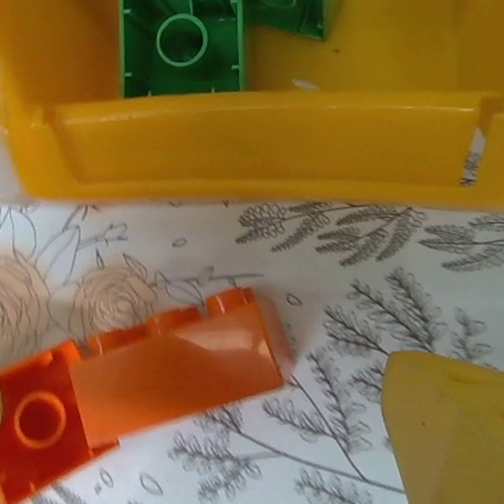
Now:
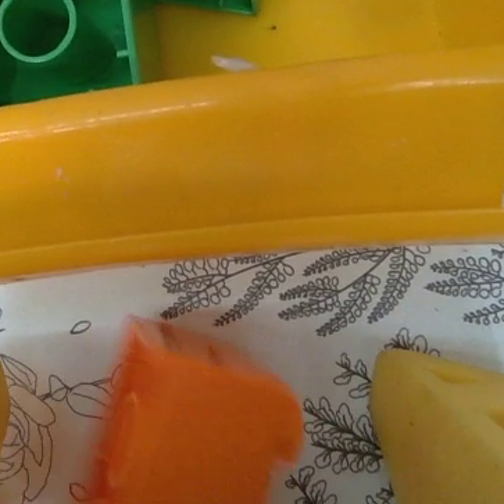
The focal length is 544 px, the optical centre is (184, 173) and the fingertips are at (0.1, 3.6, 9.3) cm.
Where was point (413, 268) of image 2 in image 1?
[412, 228]
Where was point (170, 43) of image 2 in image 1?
[262, 55]
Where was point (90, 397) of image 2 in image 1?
[183, 289]
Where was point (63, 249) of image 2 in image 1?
[188, 183]
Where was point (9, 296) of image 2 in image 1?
[132, 215]
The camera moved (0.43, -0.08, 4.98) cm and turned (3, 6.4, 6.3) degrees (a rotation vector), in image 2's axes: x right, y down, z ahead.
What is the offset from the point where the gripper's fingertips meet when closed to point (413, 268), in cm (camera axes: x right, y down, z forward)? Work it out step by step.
Match in image 1: (412, 228)
Lens distortion: small
With the camera's turn undone = (412, 228) rotated by (-3, -6.4, -6.3) degrees = (351, 233)
Shift in x = 351 - 413 = -62 px
Pixels from centre = 351 - 184 = 167 px
Depth = (focal length * move right - pixels from centre * move ahead) / shift = (544 * 0.43 - 167 * 4.98) / (-62) = (233.92 - 831.66) / (-62) = -597.74 / (-62) = 9.6 cm
Right of the camera = (x - centre x) * depth / focal length = (413 - 184) * 9.6 / 544 = 4.0 cm
Down from the camera = (y - centre y) * depth / focal length = (268 - 173) * 9.6 / 544 = 1.7 cm
Offset = (right, down, depth) - fingertips = (4.0, 1.7, 9.6) - (0.1, 3.6, 9.3) = (3.9, -1.9, 0.3) cm
Between the fingers? maybe
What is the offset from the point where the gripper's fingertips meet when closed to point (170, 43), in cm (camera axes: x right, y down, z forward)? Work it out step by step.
Match in image 1: (262, 55)
Lens distortion: small
With the camera's turn undone = (262, 55) rotated by (-3, -6.4, -6.3) degrees = (189, 81)
Shift in y = 81 - 43 = 38 px
Pixels from centre = 81 - 173 = -92 px
Depth = (focal length * move down - pixels from centre * move ahead) / shift = (544 * (-0.08) - (-92) * 4.98) / 38 = (-43.52 - (-458.16)) / 38 = 414.64 / 38 = 10.9 cm
Right of the camera = (x - centre x) * depth / focal length = (170 - 184) * 10.9 / 544 = -0.3 cm
Down from the camera = (y - centre y) * depth / focal length = (43 - 173) * 10.9 / 544 = -2.6 cm
Offset = (right, down, depth) - fingertips = (-0.3, -2.6, 10.9) - (0.1, 3.6, 9.3) = (-0.4, -6.2, 1.6) cm
Between the fingers? no
